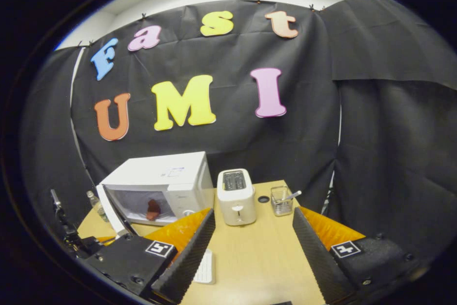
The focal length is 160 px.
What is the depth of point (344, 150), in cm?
87.2
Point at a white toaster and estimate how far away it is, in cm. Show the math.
Location: (237, 196)
Edges: (216, 198), (254, 196)
Span in the image = sqrt((254 - 216)^2 + (198 - 196)^2) = 38 px
Physical span ≈ 12.7 cm
Distance = focal length * physical span / span in the image = 160 * 12.7 / 38 = 53.5 cm
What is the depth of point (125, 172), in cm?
47.9
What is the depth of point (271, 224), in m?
0.526
